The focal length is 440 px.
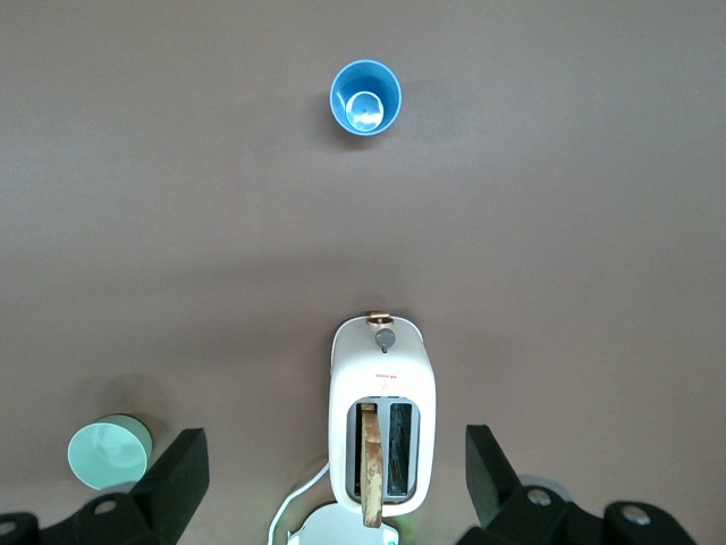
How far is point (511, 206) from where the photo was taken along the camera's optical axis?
63.2 cm

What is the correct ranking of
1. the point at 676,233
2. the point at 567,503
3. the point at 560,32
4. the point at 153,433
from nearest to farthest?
the point at 567,503 → the point at 560,32 → the point at 676,233 → the point at 153,433

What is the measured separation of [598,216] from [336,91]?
1.347 feet

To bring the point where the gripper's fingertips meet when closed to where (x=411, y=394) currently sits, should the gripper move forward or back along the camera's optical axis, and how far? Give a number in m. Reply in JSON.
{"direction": "forward", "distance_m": 0.351}

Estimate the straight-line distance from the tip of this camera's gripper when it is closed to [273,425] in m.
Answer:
0.59

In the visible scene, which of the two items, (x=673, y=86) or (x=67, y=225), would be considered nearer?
(x=673, y=86)

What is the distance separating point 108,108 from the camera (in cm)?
60.6

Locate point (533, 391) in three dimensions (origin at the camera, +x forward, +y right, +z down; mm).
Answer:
(695, 267, 186)

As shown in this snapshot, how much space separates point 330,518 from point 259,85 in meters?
0.67

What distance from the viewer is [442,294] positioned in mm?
661

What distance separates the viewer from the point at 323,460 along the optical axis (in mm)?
724

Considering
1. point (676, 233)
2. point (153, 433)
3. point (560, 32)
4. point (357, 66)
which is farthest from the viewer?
point (153, 433)

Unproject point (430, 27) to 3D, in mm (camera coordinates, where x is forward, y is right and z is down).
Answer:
(582, 86, -329)

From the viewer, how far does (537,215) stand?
63.4 cm

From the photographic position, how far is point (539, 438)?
2.339ft

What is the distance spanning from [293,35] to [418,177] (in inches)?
9.99

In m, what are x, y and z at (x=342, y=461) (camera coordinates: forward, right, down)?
(0.538, -0.029, 0.230)

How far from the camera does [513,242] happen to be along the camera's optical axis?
2.109ft

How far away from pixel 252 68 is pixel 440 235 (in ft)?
1.15

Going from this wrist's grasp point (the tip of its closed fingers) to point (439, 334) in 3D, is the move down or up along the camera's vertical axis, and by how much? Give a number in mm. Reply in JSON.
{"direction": "down", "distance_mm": 32}

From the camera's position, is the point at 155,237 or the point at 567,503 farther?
the point at 155,237

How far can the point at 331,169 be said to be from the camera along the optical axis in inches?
24.53

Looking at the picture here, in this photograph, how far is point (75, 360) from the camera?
689 mm

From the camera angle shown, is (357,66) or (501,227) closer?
(357,66)

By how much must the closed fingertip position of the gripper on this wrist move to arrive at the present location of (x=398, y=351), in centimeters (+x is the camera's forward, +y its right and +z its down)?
(37.8, 5.1, 3.5)

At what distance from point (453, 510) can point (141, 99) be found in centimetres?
80.5

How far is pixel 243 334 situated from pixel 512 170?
0.47 m
